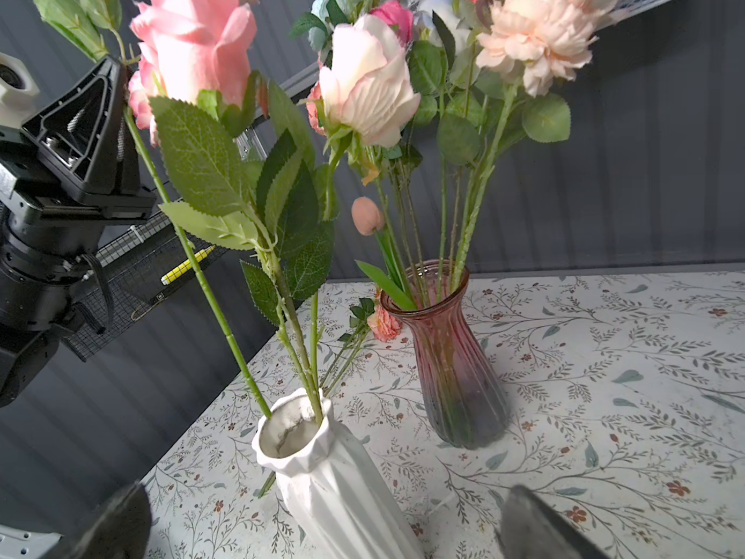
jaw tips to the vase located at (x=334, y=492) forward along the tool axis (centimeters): 12.1
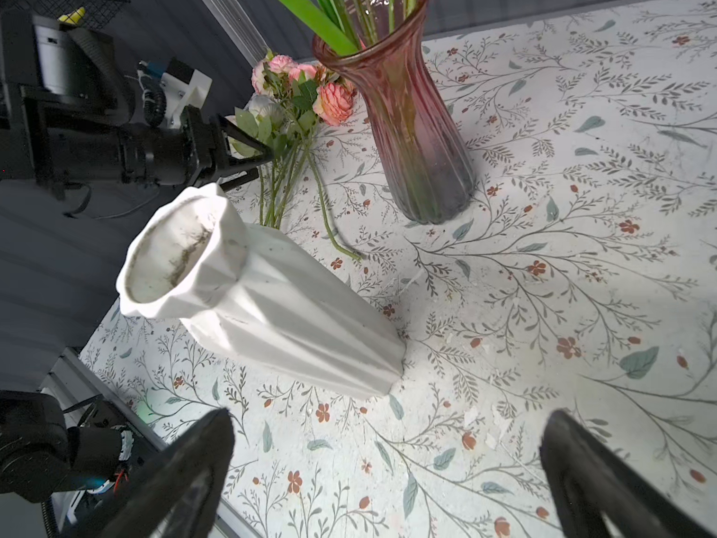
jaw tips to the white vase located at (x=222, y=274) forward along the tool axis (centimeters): 7.1
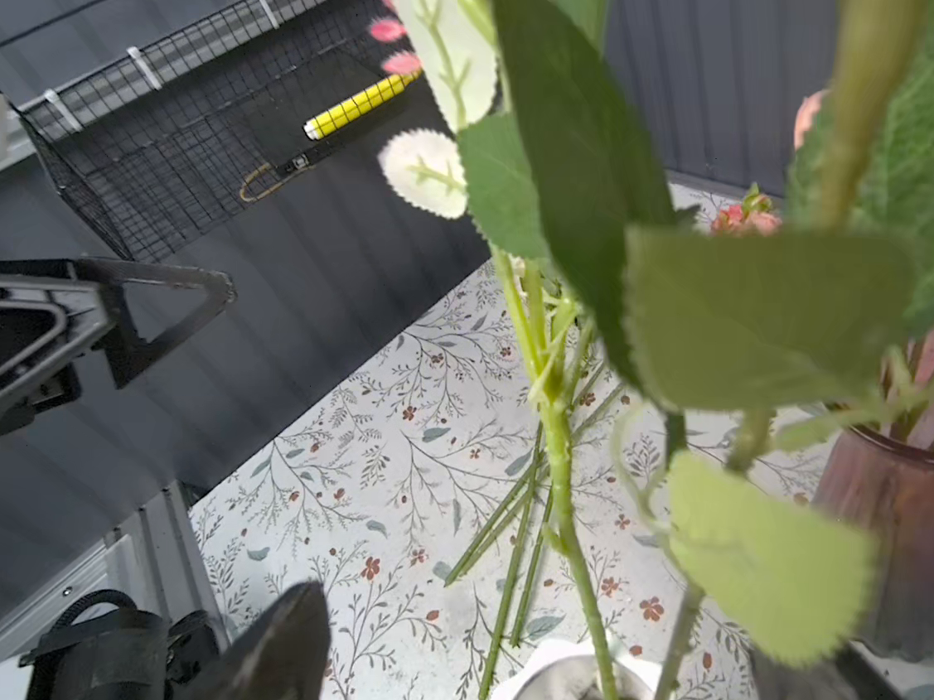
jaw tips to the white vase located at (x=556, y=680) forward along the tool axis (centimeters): 5.3
